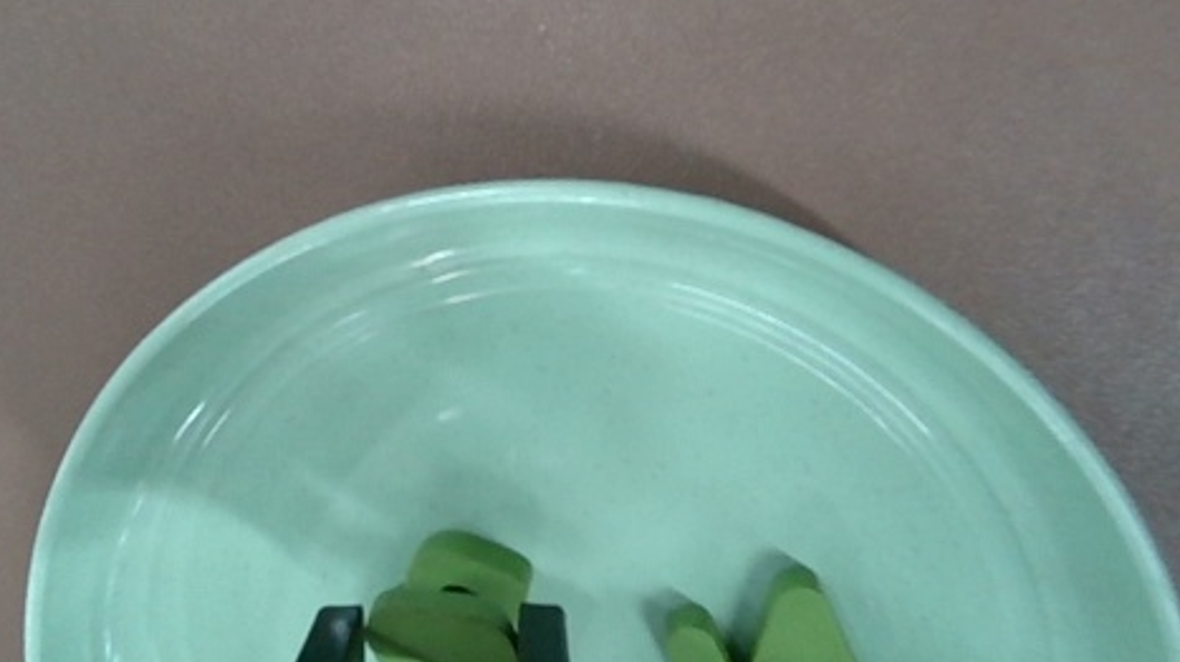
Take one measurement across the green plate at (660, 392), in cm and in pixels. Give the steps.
True span ≈ 17.4 cm
Opposite edges: (82, 424), (1178, 612)
Apparent span = √((1178 − 82)² + (612 − 424)²) = 1112 px
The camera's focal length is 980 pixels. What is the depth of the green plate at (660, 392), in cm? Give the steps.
Depth = focal length × true span / apparent span = 980 × 17.4 / 1112 = 15.3 cm
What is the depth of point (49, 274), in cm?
19.3
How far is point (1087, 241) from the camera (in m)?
0.157
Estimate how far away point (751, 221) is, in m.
0.139
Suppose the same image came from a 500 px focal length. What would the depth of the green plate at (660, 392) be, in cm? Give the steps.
Depth = focal length × true span / apparent span = 500 × 17.4 / 1112 = 7.8 cm
